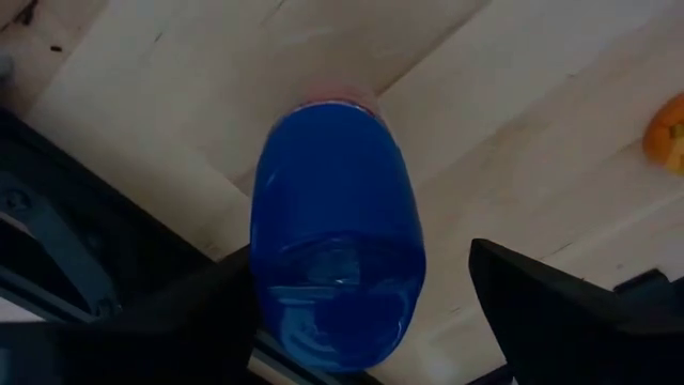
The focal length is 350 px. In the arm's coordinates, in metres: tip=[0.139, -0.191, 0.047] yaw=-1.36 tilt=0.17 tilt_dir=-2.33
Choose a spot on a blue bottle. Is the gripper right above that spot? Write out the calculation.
Blue bottle: pixel (337, 229)
Going straight down, the gripper lands at: (376, 256)
Offset right in the picture ≈ -0.014 m
Offset up in the picture ≈ 0.031 m
Picture right, in the arm's axes = (cos(yaw), sin(yaw)) = (cos(-1.36), sin(-1.36)) = (0.209, -0.978)
Picture up, in the arm's axes = (-sin(yaw), cos(yaw)) = (0.978, 0.209)
Move = offset right × picture right + offset up × picture up = -0.014 × (0.209, -0.978) + 0.031 × (0.978, 0.209) = (0.027, 0.020) m
New position = tip + move = (0.139, -0.191) + (0.027, 0.020) = (0.166, -0.171) m
Length of the move = √(0.027² + 0.020²) = 0.034 m
Lined up (within 0.02 m)? 0.034 ≥ 0.02, so no
